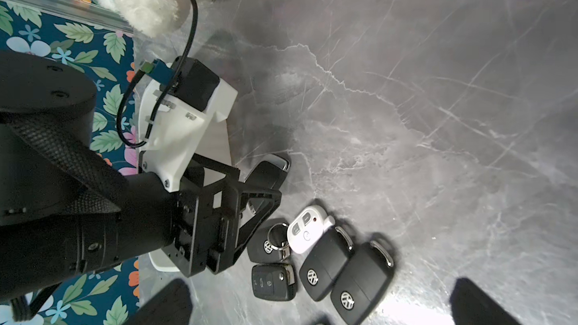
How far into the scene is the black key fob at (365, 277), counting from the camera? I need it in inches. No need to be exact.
8in.
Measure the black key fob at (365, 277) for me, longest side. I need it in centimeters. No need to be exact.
7cm.
